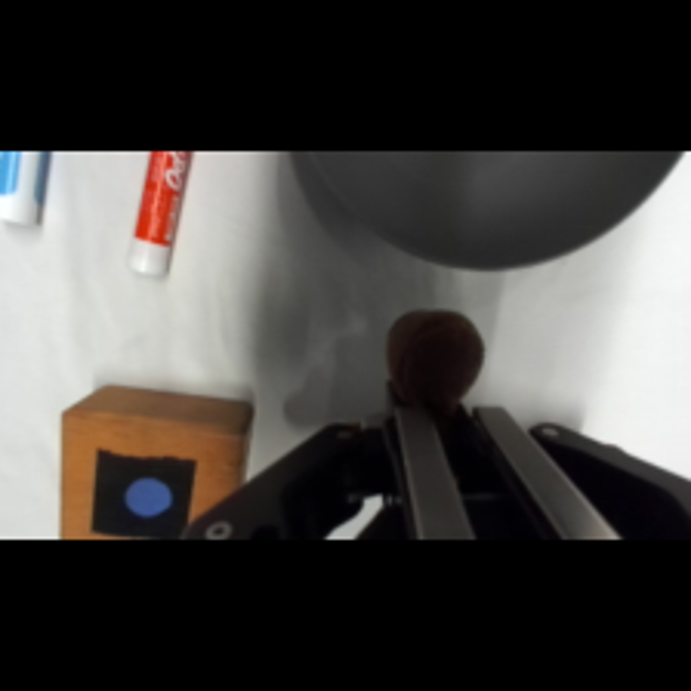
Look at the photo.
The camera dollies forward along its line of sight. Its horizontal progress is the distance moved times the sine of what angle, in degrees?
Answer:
14°
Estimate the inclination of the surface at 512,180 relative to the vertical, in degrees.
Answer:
54°
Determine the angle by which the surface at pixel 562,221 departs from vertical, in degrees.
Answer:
26°
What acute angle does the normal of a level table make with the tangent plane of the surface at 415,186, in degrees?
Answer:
61°
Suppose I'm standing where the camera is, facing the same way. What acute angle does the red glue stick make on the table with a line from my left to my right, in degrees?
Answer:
74°
